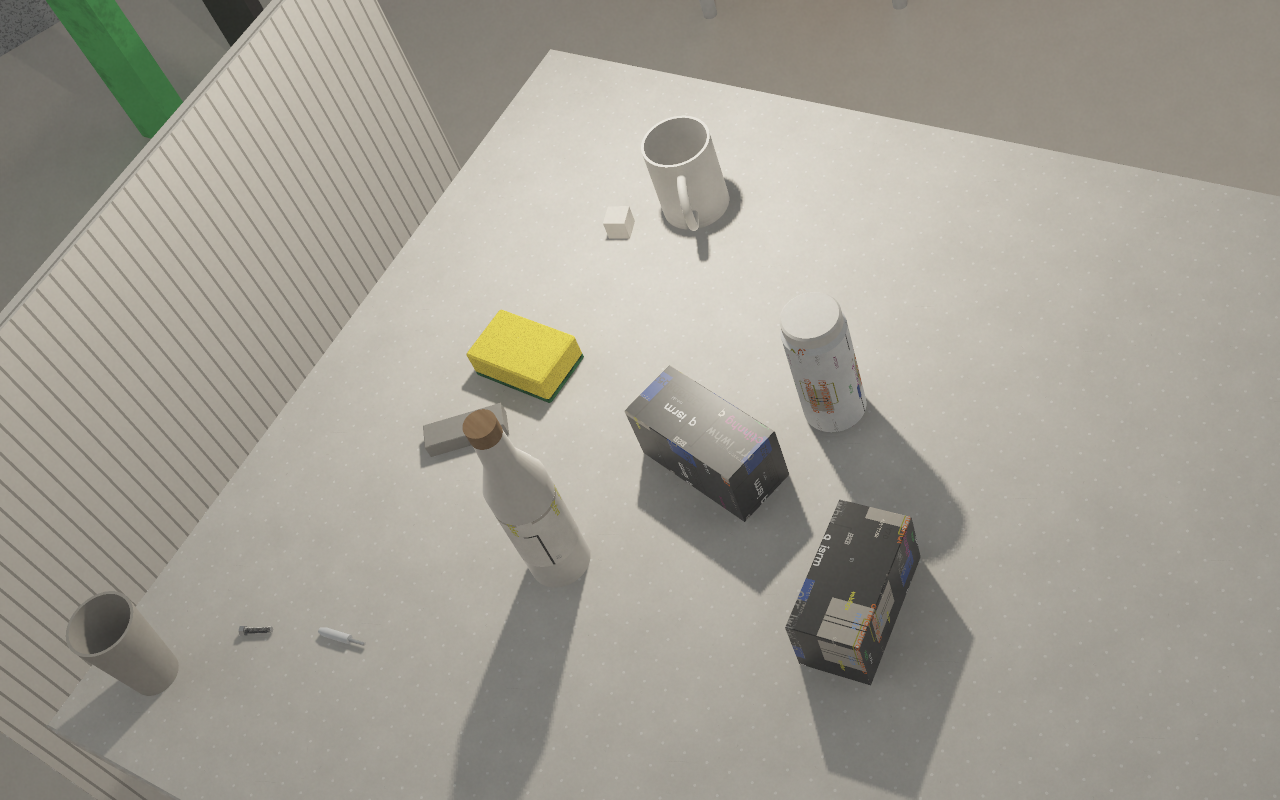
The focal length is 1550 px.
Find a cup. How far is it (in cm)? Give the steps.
Pixel: (131, 653)
Opposite edges: (76, 610), (177, 671)
Span in pixels = √((177 − 76)² + (671 − 610)²) = 118 px
Physical span ≈ 11.3 cm
Depth = focal length × physical span / span in pixels = 1550 × 11.3 / 118 = 148.4 cm
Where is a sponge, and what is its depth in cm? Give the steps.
Pixel: (525, 355)
Opposite edges: (479, 337), (572, 373)
Span in pixels = √((572 − 479)² + (373 − 337)²) = 100 px
Physical span ≈ 10.8 cm
Depth = focal length × physical span / span in pixels = 1550 × 10.8 / 100 = 167.4 cm
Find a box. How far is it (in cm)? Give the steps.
Pixel: (708, 442)
Opposite edges: (640, 395), (775, 487)
Span in pixels = √((775 − 640)² + (487 − 395)²) = 163 px
Physical span ≈ 15.5 cm
Depth = focal length × physical span / span in pixels = 1550 × 15.5 / 163 = 147.4 cm
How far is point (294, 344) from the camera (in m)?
2.097
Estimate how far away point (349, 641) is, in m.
1.478
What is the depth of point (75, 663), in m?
1.917
